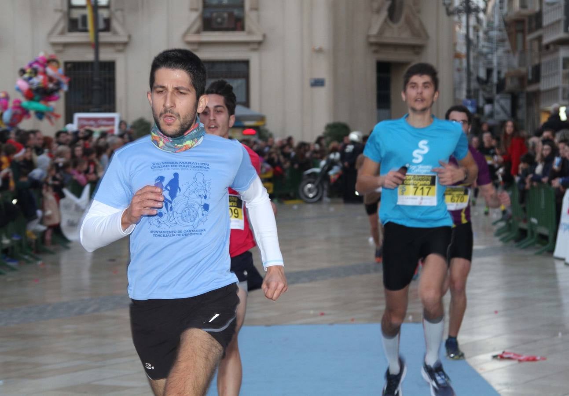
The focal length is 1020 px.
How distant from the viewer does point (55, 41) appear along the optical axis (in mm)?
36844

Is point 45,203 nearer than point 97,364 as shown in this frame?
No

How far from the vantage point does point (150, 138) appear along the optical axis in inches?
173

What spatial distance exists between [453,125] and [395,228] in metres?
0.80

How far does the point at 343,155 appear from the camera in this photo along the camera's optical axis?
27312mm

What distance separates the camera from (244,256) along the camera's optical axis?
6.00m

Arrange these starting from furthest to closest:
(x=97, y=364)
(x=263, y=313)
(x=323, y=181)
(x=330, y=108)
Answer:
1. (x=330, y=108)
2. (x=323, y=181)
3. (x=263, y=313)
4. (x=97, y=364)

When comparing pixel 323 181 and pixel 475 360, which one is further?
pixel 323 181

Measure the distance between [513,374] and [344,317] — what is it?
9.44 ft

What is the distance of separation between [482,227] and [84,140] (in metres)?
8.11

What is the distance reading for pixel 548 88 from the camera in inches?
2406

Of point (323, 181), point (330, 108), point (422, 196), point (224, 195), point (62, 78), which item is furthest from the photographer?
point (330, 108)

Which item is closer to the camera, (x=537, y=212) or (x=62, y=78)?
(x=537, y=212)

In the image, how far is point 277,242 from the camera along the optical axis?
471cm

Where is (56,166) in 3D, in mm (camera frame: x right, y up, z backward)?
(-3943, 545, -17656)

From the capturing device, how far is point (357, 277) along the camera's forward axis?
12.9 metres

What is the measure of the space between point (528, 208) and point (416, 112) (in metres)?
10.1

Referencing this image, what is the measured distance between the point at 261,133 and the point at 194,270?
3061cm

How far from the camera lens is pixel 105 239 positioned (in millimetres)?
4211

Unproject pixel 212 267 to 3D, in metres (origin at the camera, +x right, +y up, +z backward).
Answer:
(-0.31, -0.30, -4.36)

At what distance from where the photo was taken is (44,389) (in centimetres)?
696

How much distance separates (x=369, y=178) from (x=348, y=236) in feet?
39.2

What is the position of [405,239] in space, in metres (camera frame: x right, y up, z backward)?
(0.79, -0.27, -6.59)
